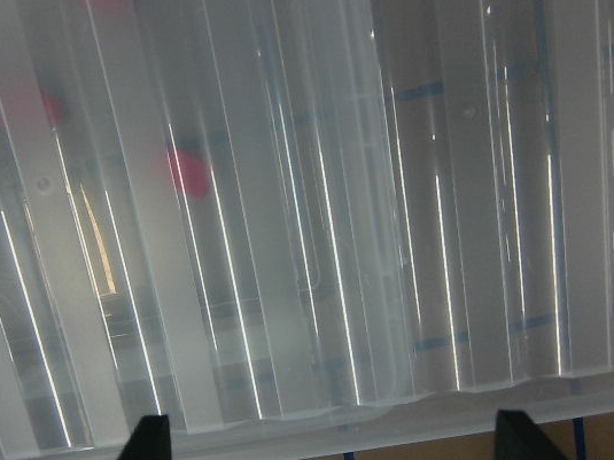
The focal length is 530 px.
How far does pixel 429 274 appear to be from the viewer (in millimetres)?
334

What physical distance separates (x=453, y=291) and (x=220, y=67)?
19.8 centimetres

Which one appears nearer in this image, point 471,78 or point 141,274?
point 471,78

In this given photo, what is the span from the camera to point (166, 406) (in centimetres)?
35.4

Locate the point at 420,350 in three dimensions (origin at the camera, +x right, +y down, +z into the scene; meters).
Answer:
(0.074, 0.078, 0.346)

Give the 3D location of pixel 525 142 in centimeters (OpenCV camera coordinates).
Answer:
(12.9, -5.2, 31.7)

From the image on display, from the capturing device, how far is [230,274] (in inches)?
13.19

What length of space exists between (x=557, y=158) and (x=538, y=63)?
0.187ft

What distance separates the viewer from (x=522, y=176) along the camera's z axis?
0.321m

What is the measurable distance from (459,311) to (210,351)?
0.534 feet

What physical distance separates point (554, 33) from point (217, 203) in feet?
0.718

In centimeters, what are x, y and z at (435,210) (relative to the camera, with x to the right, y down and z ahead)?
(7.8, -1.2, 32.5)

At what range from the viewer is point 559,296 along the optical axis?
33.9cm

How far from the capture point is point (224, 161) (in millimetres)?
319

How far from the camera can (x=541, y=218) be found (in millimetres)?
328

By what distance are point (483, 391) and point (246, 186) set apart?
20.3cm

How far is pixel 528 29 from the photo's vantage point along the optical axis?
0.992 ft

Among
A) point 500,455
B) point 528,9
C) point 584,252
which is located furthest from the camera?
point 584,252

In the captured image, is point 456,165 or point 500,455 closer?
point 500,455

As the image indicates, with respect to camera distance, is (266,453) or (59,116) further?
(266,453)

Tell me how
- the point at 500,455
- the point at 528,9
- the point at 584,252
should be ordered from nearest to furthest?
the point at 500,455
the point at 528,9
the point at 584,252

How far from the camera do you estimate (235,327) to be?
34.3 cm

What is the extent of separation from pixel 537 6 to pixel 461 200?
0.116 m
